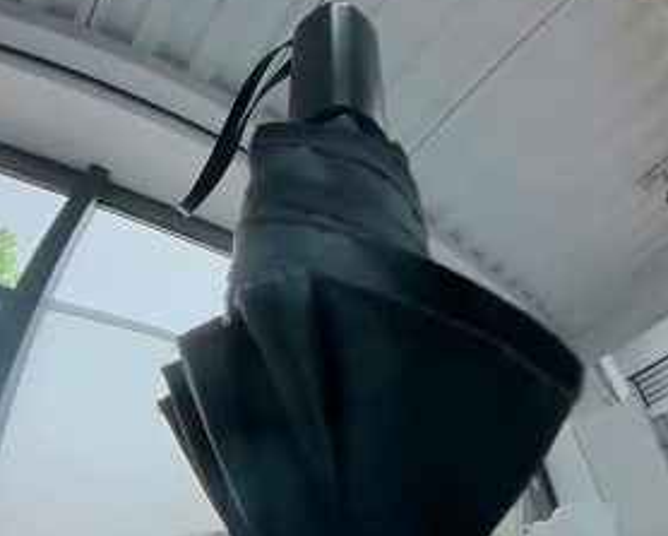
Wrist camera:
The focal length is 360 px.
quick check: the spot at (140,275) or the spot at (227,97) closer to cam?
Checking the spot at (140,275) against the spot at (227,97), the one with less depth is the spot at (140,275).

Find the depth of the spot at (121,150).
The spot at (121,150) is at a depth of 4.1 feet.

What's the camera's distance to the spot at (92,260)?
The spot at (92,260) has a depth from the camera of 3.6 feet.

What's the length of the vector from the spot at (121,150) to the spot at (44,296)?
The straight-line distance between the spot at (121,150) and the spot at (44,296) is 2.2 feet.

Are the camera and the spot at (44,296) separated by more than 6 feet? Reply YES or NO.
NO

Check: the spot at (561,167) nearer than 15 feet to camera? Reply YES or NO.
YES

